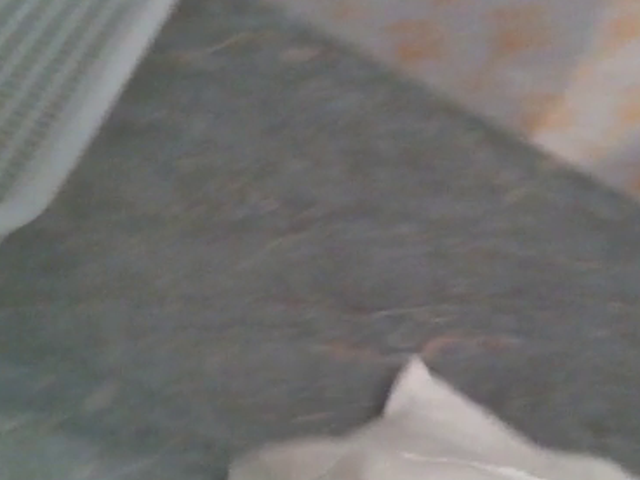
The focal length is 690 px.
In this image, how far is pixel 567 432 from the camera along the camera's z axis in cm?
52.7

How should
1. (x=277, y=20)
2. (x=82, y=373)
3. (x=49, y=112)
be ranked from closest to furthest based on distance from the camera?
(x=82, y=373) < (x=49, y=112) < (x=277, y=20)

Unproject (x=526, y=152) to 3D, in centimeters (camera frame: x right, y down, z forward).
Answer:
(20.7, -8.8, 68.1)

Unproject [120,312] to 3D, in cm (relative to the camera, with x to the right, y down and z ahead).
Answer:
(-12.6, 4.6, 44.0)

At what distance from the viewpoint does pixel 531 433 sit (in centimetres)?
51.2

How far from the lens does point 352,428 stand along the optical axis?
459mm

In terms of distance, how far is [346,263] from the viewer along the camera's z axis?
52.7 centimetres

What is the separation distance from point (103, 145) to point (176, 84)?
8.6cm

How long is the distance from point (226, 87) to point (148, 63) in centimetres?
6.3

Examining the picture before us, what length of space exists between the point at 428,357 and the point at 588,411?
0.153m

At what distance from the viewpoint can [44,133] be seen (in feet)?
1.576

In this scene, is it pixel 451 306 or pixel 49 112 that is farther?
pixel 451 306

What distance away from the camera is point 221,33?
0.597m

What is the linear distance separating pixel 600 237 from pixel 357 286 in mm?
290

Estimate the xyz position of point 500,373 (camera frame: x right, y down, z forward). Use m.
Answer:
(0.143, 0.106, 0.530)

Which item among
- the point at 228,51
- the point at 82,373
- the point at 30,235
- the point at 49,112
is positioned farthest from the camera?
the point at 228,51

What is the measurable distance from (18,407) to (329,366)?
7.77 inches

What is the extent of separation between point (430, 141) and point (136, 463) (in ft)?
1.263

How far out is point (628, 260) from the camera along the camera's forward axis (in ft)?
2.173

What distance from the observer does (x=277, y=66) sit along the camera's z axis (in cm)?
60.4

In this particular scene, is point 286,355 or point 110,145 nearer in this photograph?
point 286,355

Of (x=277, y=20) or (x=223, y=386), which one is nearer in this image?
(x=223, y=386)

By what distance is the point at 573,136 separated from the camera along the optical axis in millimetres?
676
